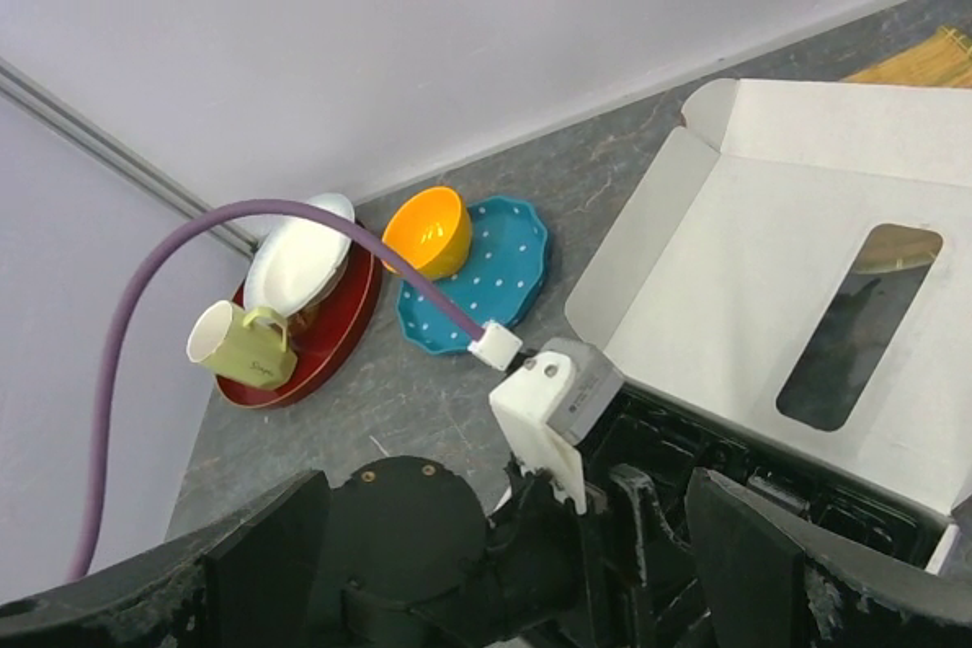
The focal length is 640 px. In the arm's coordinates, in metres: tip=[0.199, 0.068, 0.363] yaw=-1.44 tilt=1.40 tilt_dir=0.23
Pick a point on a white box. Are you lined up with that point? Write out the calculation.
White box: pixel (708, 286)
Going straight down, the gripper lands at: (778, 636)
Gap right in the image: about 0.000 m
Gap up in the image: about 0.249 m
Image right, in the arm's axes = (cos(yaw), sin(yaw)) = (cos(-1.44), sin(-1.44)) = (0.130, -0.991)
Image up, in the arm's axes = (-sin(yaw), cos(yaw)) = (0.991, 0.130)
Move = gap right * image right + gap up * image up = 0.000 * (0.130, -0.991) + 0.249 * (0.991, 0.130) = (0.247, 0.032) m
Target = tip + move = (0.199, 0.068) + (0.247, 0.032) = (0.446, 0.100) m
Distance to move = sqrt(0.247^2 + 0.032^2) = 0.249 m
Lined up (within 0.02 m)? 0.249 >= 0.02, so no
